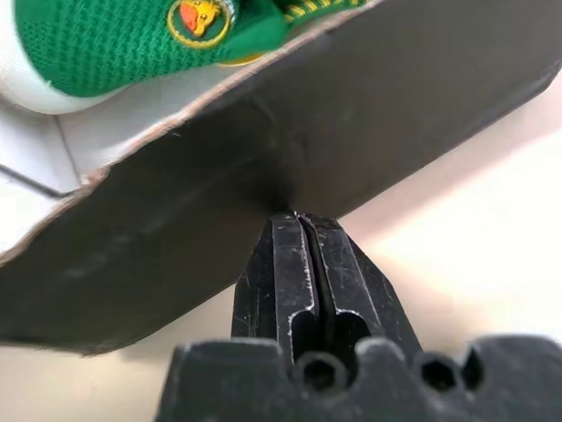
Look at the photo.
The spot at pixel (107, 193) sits 6.8 cm from the camera.
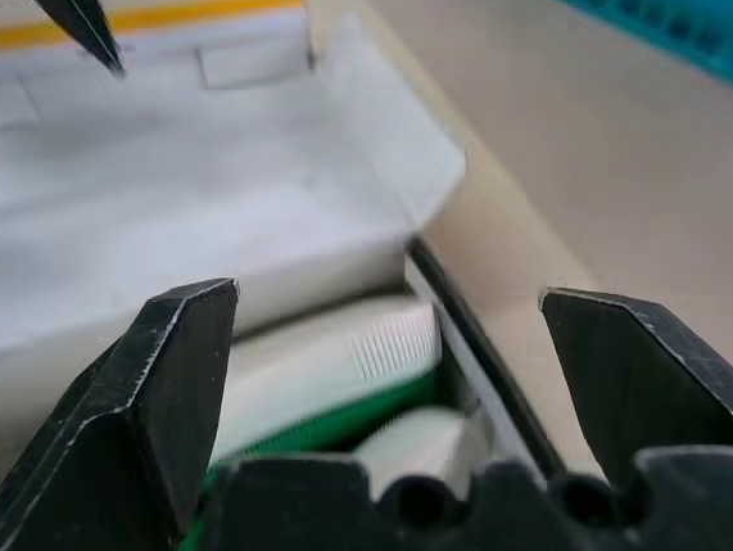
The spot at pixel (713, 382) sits 6.2 cm from the camera.
